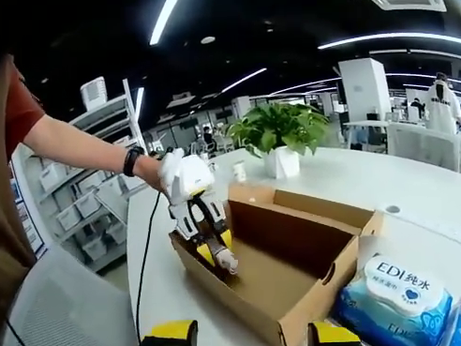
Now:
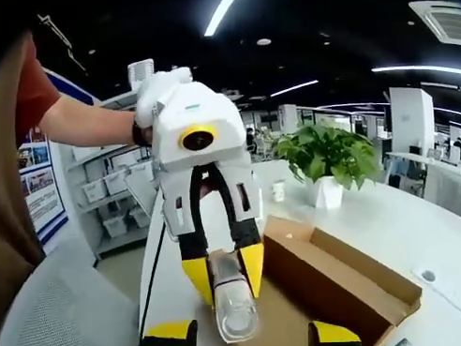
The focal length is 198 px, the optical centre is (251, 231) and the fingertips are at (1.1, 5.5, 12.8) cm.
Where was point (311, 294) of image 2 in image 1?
[277, 236]
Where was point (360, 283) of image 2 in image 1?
[324, 220]
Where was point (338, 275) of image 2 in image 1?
[301, 217]
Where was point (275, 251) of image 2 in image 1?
[240, 212]
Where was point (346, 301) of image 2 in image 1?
[309, 230]
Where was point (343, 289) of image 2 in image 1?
[303, 219]
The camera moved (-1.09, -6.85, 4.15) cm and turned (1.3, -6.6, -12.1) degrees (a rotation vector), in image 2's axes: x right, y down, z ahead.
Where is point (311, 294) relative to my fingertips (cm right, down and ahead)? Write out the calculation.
Same point in image 1: (277, 236)
Lens distortion: too large to triangulate
Depth ≈ 30.3 cm
Right of the camera ≈ 9.8 cm
Down from the camera ≈ 10.4 cm
Offset = (right, down, depth) - fingertips = (9.8, 10.4, 30.3) - (1.1, 5.5, 12.8) = (8.7, 4.9, 17.5) cm
Would closing now pinch that exact spot? no
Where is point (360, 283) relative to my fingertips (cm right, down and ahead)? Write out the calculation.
Same point in image 1: (324, 220)
Lens distortion: too large to triangulate
Depth ≈ 31.6 cm
Right of the camera ≈ 20.0 cm
Down from the camera ≈ 9.6 cm
Offset = (right, down, depth) - fingertips = (20.0, 9.6, 31.6) - (1.1, 5.5, 12.8) = (18.9, 4.1, 18.8) cm
Would closing now pinch that exact spot? no
